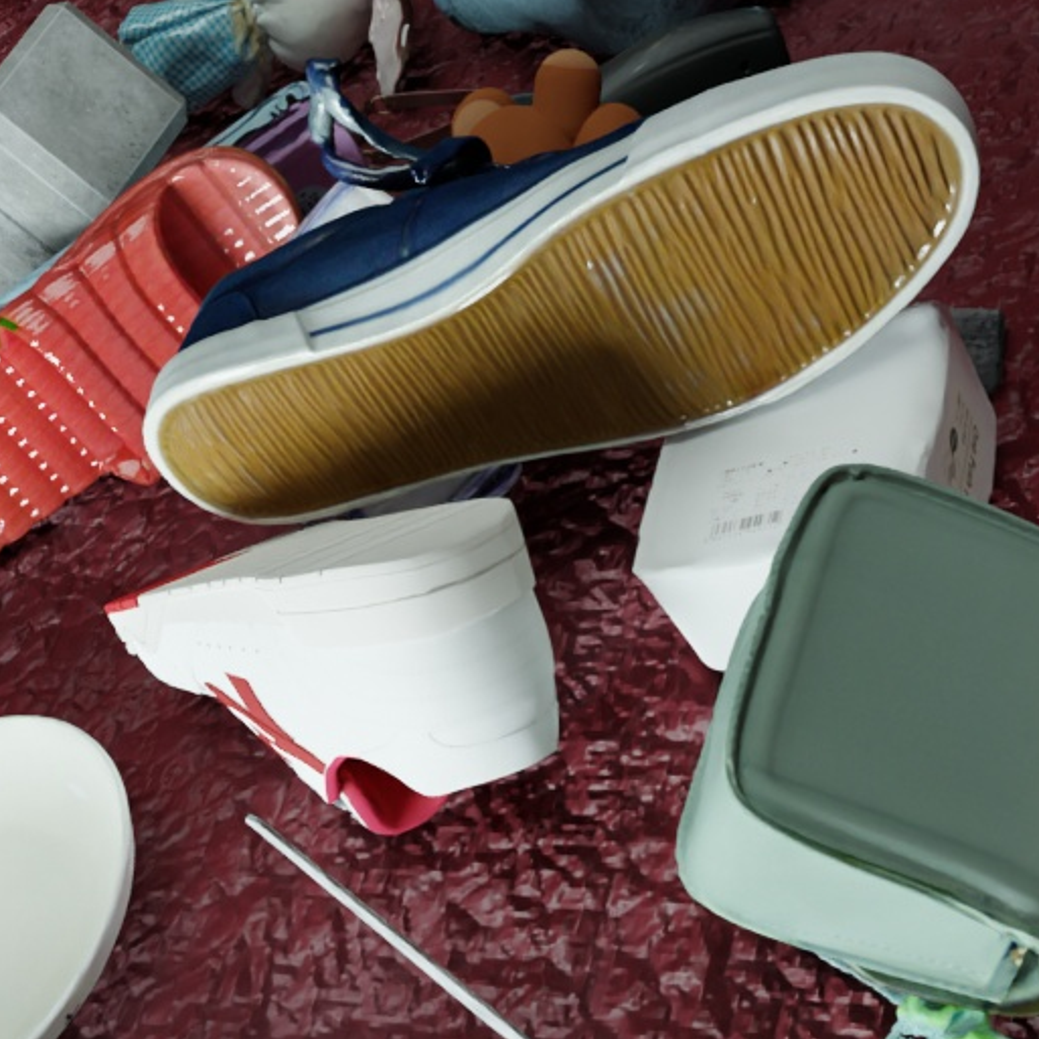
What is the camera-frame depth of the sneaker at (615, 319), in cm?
62.3
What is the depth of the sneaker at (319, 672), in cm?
65.1
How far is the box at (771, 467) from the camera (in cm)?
61.0
